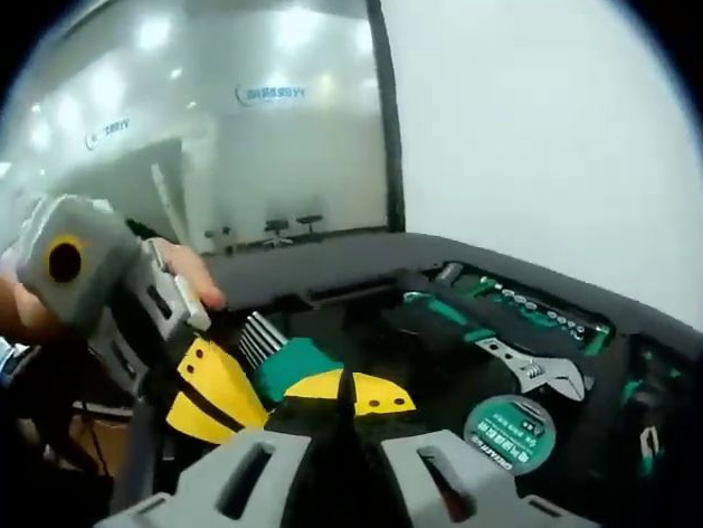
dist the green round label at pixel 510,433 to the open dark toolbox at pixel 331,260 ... 15.2 inches
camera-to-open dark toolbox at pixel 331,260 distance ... 17.0 inches
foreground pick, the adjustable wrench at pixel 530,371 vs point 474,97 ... the adjustable wrench at pixel 530,371
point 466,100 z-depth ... 18.9 inches
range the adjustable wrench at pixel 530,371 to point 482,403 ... 1.9 inches
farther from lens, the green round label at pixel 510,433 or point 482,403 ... point 482,403
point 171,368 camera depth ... 3.2 inches
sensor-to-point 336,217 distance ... 33.3 inches
